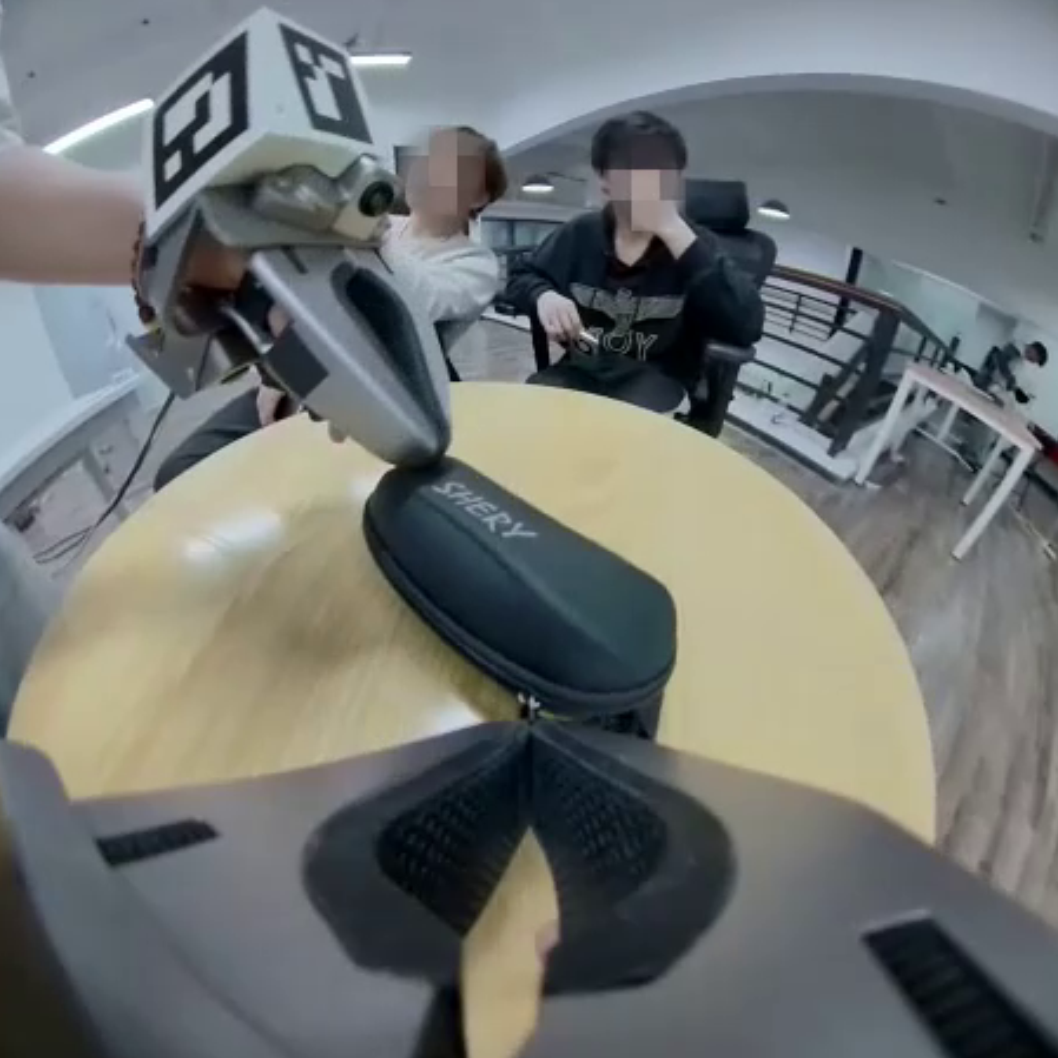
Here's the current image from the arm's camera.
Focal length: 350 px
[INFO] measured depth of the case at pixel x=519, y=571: 0.126 meters
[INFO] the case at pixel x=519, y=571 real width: 0.061 meters
